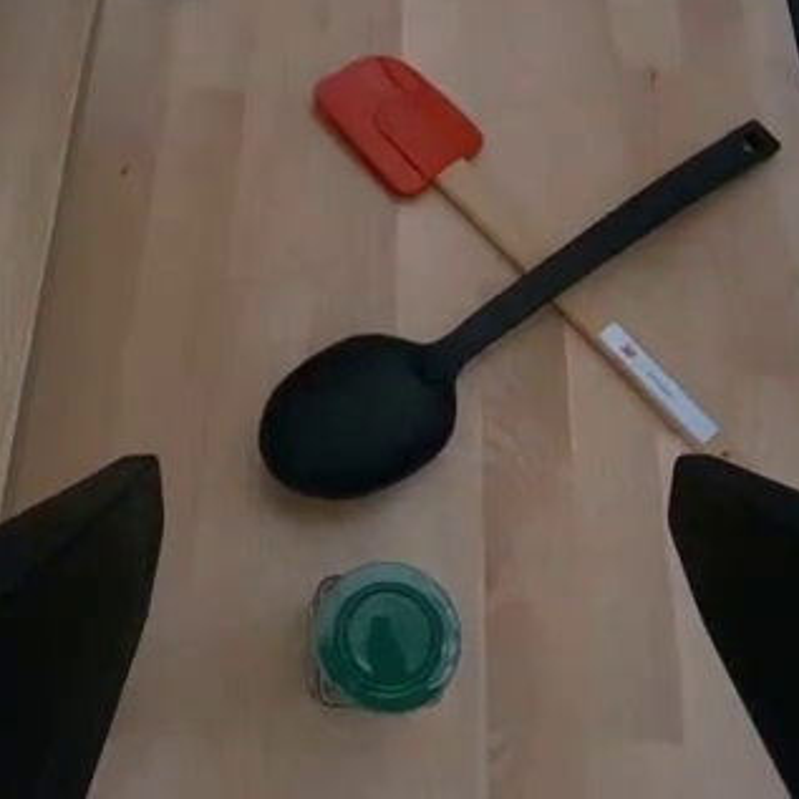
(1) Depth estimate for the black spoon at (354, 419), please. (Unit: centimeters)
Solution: 36.0 cm from the camera.
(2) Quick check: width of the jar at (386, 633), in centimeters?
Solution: I'd put it at 4.7 cm.
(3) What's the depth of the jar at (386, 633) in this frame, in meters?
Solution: Somewhere near 0.250 m.
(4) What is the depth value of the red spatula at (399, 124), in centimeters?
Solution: Looks like 44.5 cm.
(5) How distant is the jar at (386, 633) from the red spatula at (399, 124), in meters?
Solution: About 0.288 m.
